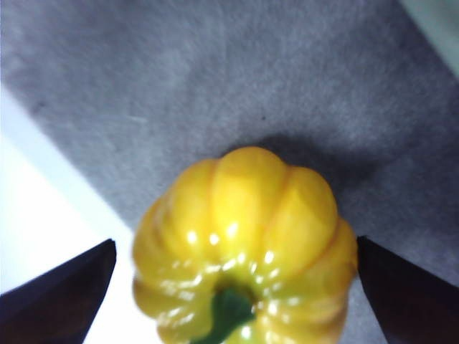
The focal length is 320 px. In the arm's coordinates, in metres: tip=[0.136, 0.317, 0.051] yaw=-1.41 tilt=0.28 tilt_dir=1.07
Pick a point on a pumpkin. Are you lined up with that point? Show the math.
Pumpkin: pixel (240, 237)
Spot straight below the gripper: (237, 248)
Gap right in the image ≈ 0.006 m
Gap up in the image ≈ 0.015 m
Image right, in the arm's axes = (cos(yaw), sin(yaw)) = (cos(-1.41), sin(-1.41)) = (0.160, -0.987)
Image up, in the arm's axes = (-sin(yaw), cos(yaw)) = (0.987, 0.160)
Move = gap right × image right + gap up × image up = 0.006 × (0.160, -0.987) + 0.015 × (0.987, 0.160) = (0.016, -0.004) m
Goal = tip + move = (0.136, 0.317) + (0.016, -0.004) = (0.152, 0.313) m
Distance to move = √(0.016² + (-0.004)²) = 0.016 m
Lined up (within 0.02 m)? 0.016 < 0.02, so yes
